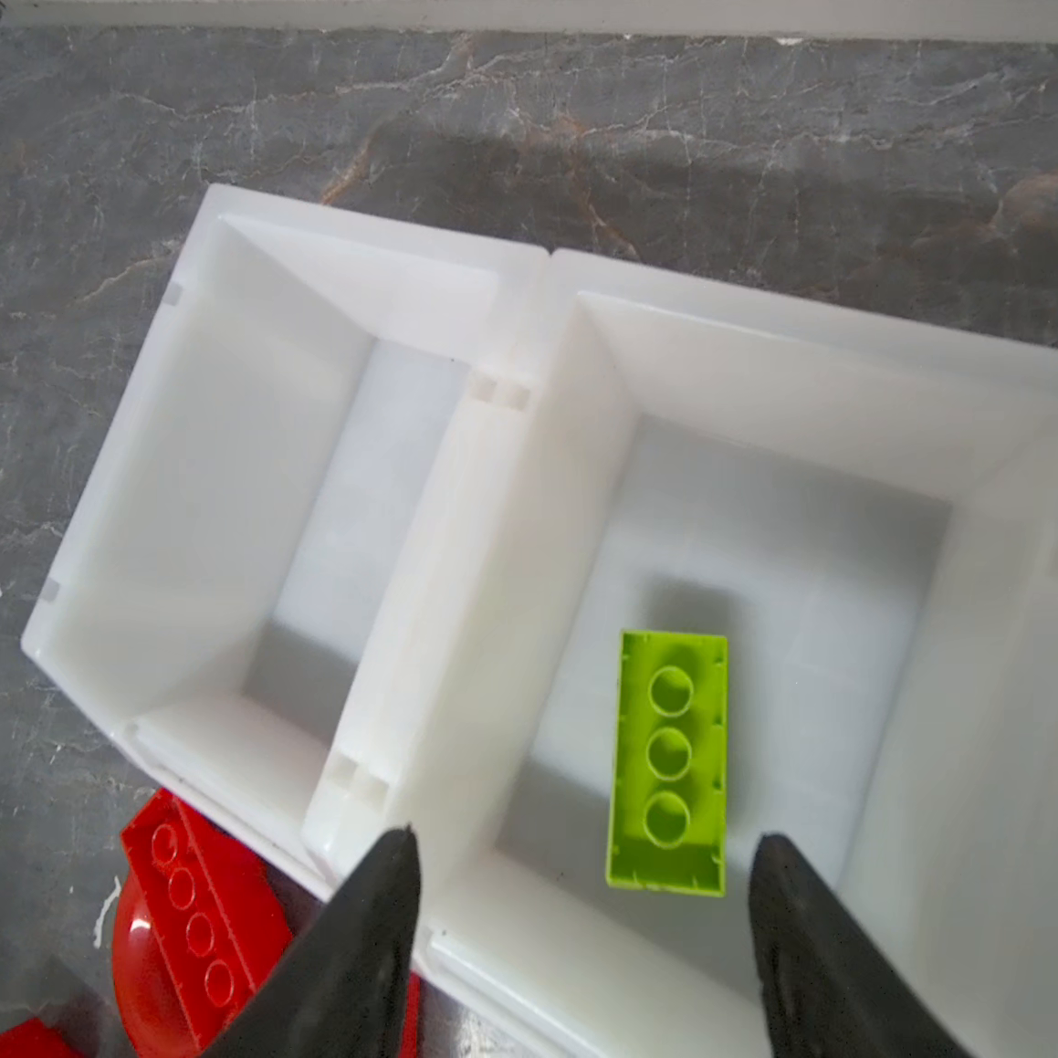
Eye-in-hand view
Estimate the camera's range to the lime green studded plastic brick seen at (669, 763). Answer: Approx. 15.6 cm.
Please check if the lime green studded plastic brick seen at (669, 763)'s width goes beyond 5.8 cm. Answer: No.
